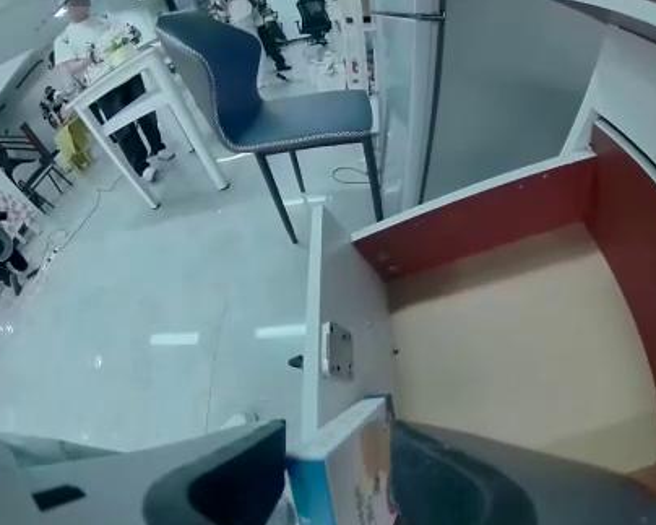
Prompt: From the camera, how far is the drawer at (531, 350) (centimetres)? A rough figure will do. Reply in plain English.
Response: The estimated depth of the drawer at (531, 350) from the camera is 19 centimetres.

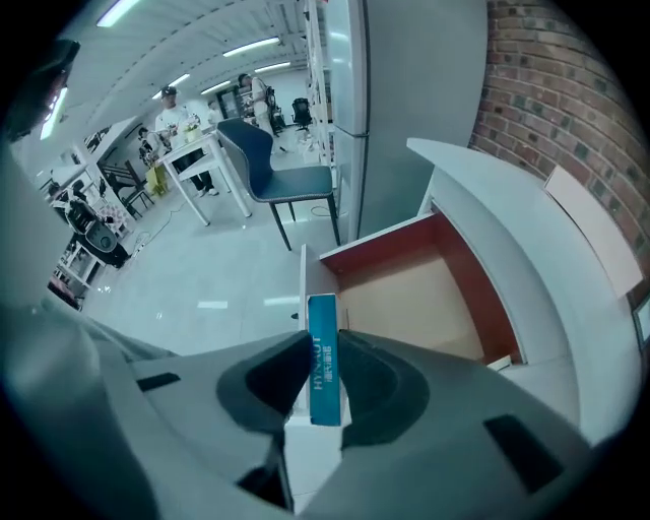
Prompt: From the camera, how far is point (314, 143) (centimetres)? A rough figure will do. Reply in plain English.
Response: The estimated depth of point (314, 143) from the camera is 200 centimetres.

